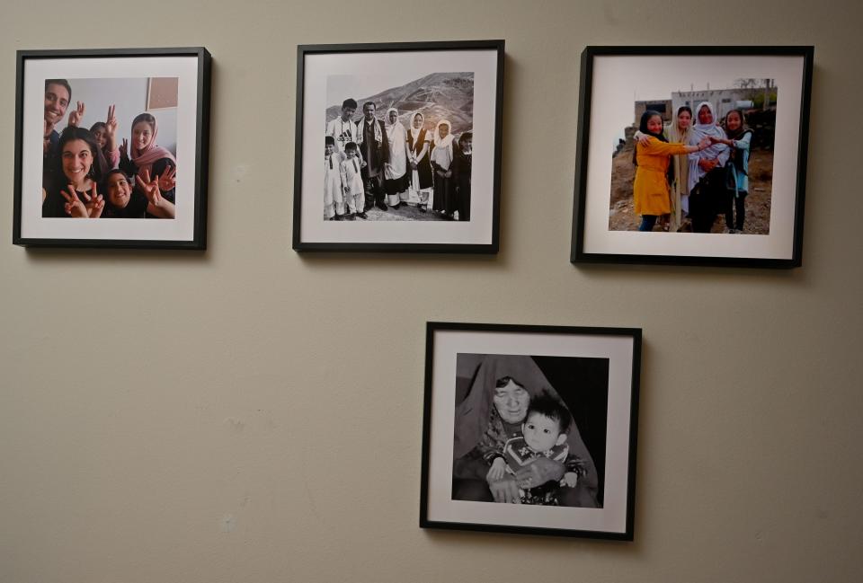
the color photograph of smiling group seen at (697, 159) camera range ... 136 cm
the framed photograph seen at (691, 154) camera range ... 137 cm
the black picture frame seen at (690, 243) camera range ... 137 cm
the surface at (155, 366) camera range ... 146 cm
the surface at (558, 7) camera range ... 139 cm
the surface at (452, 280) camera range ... 141 cm
